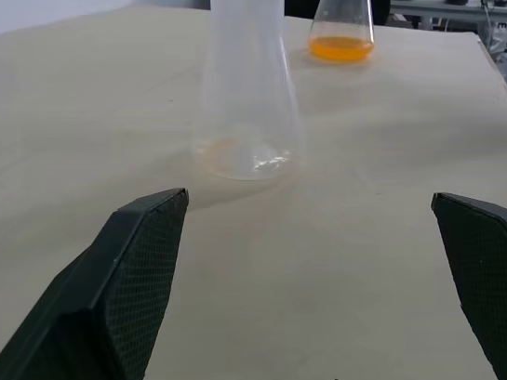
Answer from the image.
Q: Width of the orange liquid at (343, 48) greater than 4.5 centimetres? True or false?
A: false
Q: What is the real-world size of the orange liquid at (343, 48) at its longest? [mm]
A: 86 millimetres
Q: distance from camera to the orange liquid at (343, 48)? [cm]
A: 48.5 centimetres
